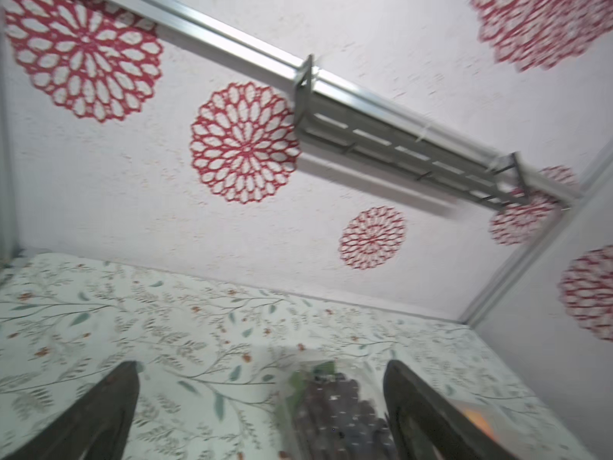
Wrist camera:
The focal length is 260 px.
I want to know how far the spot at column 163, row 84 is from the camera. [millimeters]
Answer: The depth is 366 millimeters.
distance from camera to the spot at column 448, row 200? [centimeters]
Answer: Roughly 65 centimeters.
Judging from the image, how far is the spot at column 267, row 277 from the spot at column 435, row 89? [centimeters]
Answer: It's about 48 centimeters.
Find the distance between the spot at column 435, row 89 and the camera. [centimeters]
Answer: The camera is 50 centimeters from the spot at column 435, row 89.
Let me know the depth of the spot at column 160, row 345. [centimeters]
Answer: 36 centimeters.
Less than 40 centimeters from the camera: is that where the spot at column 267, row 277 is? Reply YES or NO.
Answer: NO
